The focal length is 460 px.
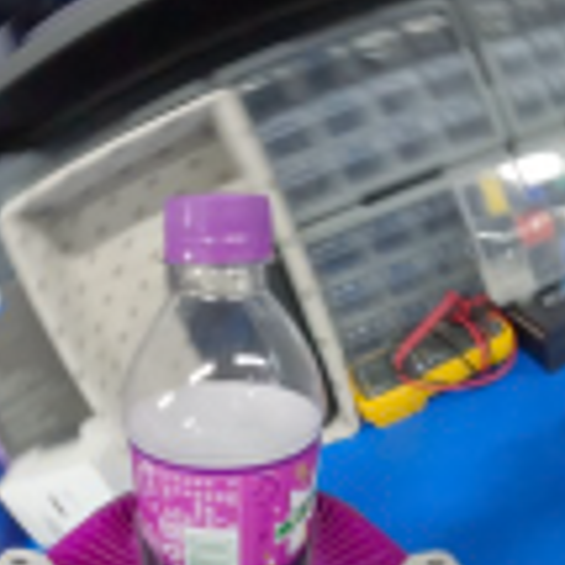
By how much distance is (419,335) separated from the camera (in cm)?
45.5

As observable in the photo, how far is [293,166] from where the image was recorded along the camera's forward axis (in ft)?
1.535

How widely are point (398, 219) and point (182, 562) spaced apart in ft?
1.422

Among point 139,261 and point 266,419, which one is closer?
point 266,419

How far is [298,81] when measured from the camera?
1.437 ft

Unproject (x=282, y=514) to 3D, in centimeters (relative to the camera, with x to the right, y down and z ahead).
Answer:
(0.1, 5.9, 10.8)

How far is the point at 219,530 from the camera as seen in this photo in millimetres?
103

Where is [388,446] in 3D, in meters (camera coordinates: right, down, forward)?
(0.103, 0.151, 0.408)

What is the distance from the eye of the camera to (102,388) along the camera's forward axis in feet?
1.463

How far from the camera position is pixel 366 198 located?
0.478 metres

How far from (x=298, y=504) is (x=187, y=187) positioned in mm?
385

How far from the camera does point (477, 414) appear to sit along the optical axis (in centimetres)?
39.2

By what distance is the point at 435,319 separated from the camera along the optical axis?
0.467 meters

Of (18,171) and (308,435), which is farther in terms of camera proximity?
(18,171)

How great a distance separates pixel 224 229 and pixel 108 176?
14.78 inches

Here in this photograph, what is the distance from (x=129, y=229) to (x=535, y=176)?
1.422ft

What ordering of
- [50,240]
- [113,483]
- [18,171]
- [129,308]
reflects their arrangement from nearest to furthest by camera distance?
[113,483] < [50,240] < [129,308] < [18,171]

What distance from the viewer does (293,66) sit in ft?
1.418

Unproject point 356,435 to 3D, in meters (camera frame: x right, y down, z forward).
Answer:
(0.077, 0.151, 0.442)

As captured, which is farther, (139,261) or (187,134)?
(139,261)

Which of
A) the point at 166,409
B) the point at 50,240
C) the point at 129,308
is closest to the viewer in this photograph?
the point at 166,409

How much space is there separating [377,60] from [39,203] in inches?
14.52

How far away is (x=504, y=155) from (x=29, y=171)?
2.142 ft
